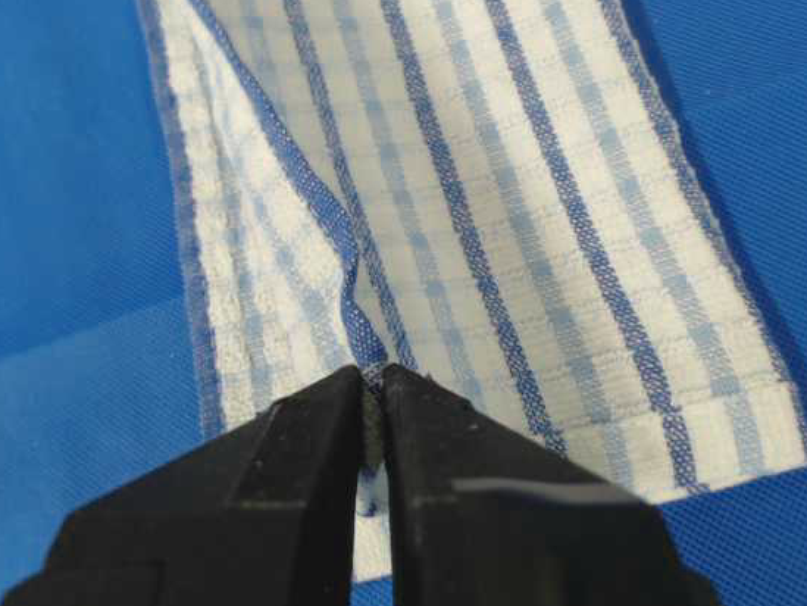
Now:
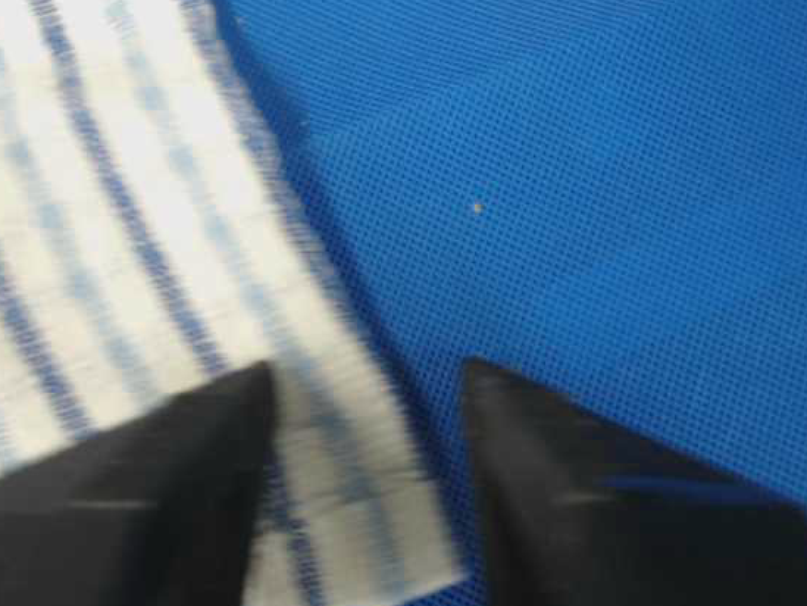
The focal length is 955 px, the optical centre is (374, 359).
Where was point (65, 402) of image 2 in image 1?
[489, 291]
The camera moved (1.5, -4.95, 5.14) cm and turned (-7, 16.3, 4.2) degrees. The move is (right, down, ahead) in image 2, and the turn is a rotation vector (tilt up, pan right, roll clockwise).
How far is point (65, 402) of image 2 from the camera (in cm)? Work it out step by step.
Match in image 1: (489, 291)
Lens distortion: small
Corrected for the turn = (489, 291) rotated by (7, -16.3, -4.2) degrees = (205, 172)
Disparity in y = 172 - 402 = -230 px
Pixels from centre = 172 - 359 = -187 px
Depth = (focal length × move down - pixels from centre × move ahead) / disparity = (955 × (-4.95) - (-187) × 5.14) / (-230) = (-4727.25 - (-961.18)) / (-230) = -3766.07 / (-230) = 16.4 cm
